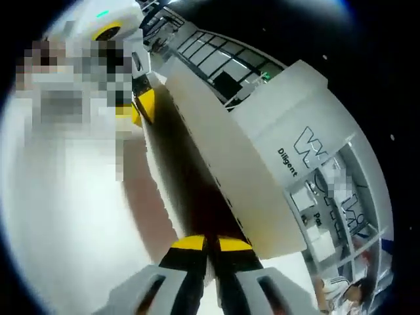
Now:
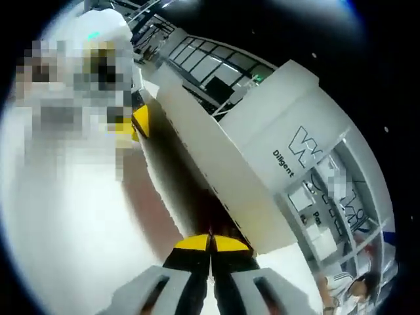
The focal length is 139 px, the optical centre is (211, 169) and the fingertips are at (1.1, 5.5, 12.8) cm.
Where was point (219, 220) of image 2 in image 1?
[220, 218]
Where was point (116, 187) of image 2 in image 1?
[114, 176]
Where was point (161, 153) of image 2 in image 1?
[164, 139]
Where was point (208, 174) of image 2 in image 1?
[212, 165]
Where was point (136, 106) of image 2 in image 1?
[142, 90]
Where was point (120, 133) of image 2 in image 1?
[121, 117]
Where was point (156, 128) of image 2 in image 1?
[161, 114]
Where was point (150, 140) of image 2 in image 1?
[154, 126]
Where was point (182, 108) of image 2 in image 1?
[191, 94]
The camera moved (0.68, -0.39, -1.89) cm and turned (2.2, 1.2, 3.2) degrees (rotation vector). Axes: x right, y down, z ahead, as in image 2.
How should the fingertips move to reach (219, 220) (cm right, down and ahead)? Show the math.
In image 1: (220, 218)
Lens distortion: small
Without the rotation = (220, 218) rotated by (-2.2, -1.2, -3.2) degrees = (220, 224)
Shift in y = 224 - 220 = 4 px, too small to triangulate
Estimated depth: about 16.4 cm
Right of the camera: about 1.1 cm
Down from the camera: about 6.2 cm
Offset = (right, down, depth) - fingertips = (1.1, 6.2, 16.4) - (1.1, 5.5, 12.8) = (0.0, 0.7, 3.6) cm
Between the fingers? no
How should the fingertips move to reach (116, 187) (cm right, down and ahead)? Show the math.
In image 1: (114, 176)
Lens distortion: too large to triangulate
Estimated depth: about 15.3 cm
Right of the camera: about -12.7 cm
Down from the camera: about 2.3 cm
Offset = (right, down, depth) - fingertips = (-12.7, 2.3, 15.3) - (1.1, 5.5, 12.8) = (-13.8, -3.2, 2.5) cm
Between the fingers? no
